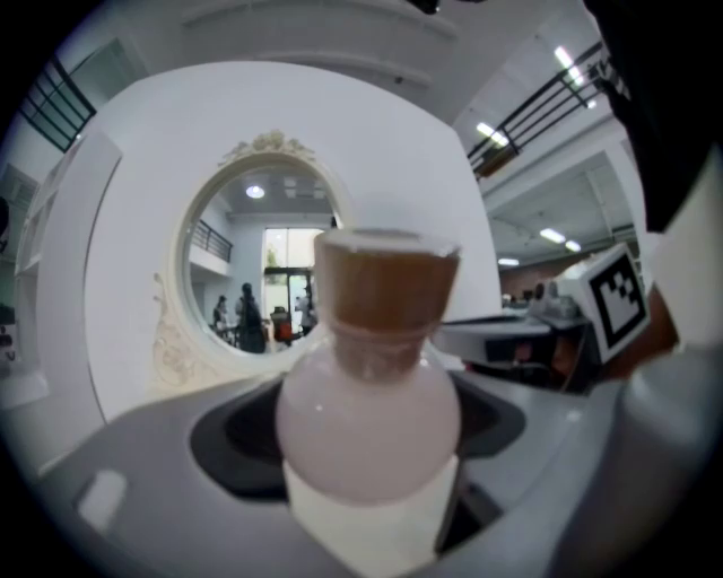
> I'd like the distance from the camera to the spot at column 435, row 150.
61.3 centimeters
> I'd like the distance from the camera to the spot at column 395, row 210.
51.4 centimeters
> I'd like the distance from the camera to the spot at column 284, row 148.
38.0 centimeters
> I'd like the distance from the camera to the spot at column 261, row 350.
36.4 centimeters
